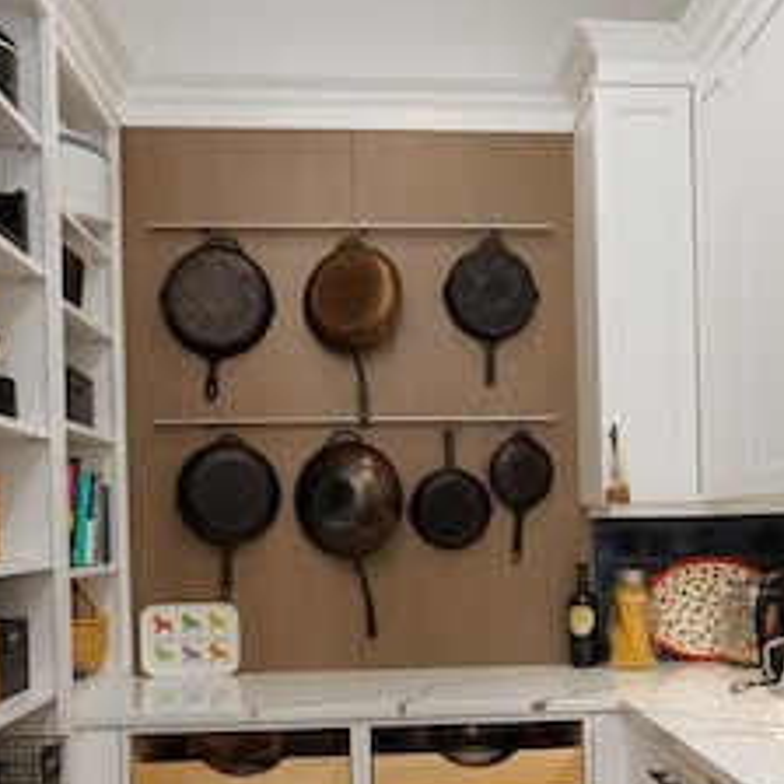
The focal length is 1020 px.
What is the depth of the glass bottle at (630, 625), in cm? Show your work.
Edge pixels: (633, 568), (633, 670)
Real size ≈ 27.1 cm
Size in the image = 670 - 568 = 102 px
Distance from the camera = focal length * real size / size in the image = 1020 * 27.1 / 102 = 271.0 cm
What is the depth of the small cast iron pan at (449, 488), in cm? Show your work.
Edge pixels: (449, 428), (449, 551)
Real size ≈ 33.5 cm
Size in the image = 551 - 428 = 123 px
Distance from the camera = focal length * real size / size in the image = 1020 * 33.5 / 123 = 277.8 cm
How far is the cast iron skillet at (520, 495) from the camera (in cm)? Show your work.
Edge pixels: (553, 457), (509, 558)
Real size ≈ 30.0 cm
Size in the image = sqrt((553 - 509)^2 + (558 - 457)^2) = 110 px
Distance from the camera = focal length * real size / size in the image = 1020 * 30.0 / 110 = 278.2 cm
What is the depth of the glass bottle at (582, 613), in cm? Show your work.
Edge pixels: (577, 562), (588, 668)
Real size ≈ 28.2 cm
Size in the image = sqrt((588 - 577)^2 + (668 - 562)^2) = 107 px
Distance from the camera = focal length * real size / size in the image = 1020 * 28.2 / 107 = 268.8 cm
